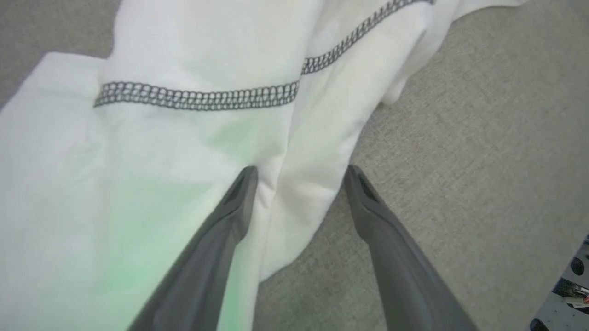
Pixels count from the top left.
How far is point 495,94 from where the picture was taken?
Roughly 4.6 inches from the viewpoint.
Tell me how far into the scene point 516,82 sits, measured from the camera.
4.7 inches, roughly.
What's the distance between point 540,76 and point 538,170?
I'd say 2.3 inches.
distance from camera to point 475,14?
5.1 inches or so.
Let me know whether point 535,135 is farther from the camera than 2 inches.
yes
Estimate the true distance between point 502,121 and point 495,94.
Best guess: 0.6 inches.
Can you measure point 475,14 to point 535,135?
My estimate is 3.1 inches.
